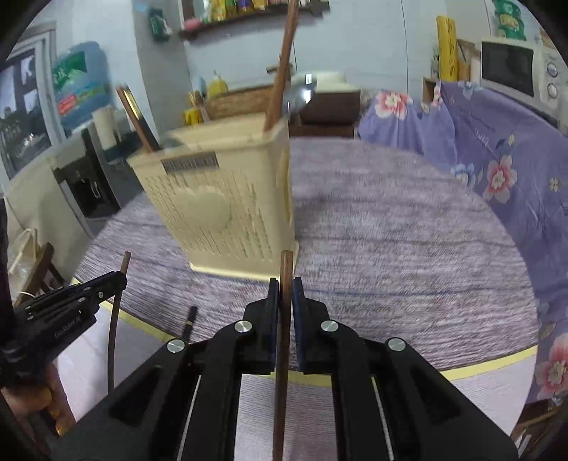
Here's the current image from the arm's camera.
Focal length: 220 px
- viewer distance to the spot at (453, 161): 62.6 centimetres.
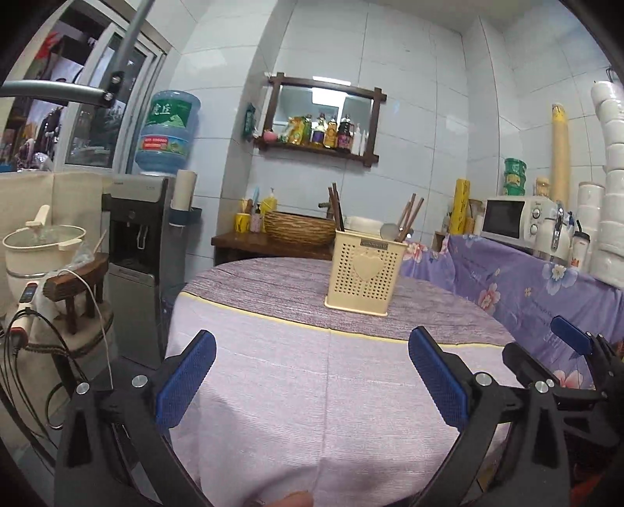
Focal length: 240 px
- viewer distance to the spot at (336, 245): 44.2 centimetres.
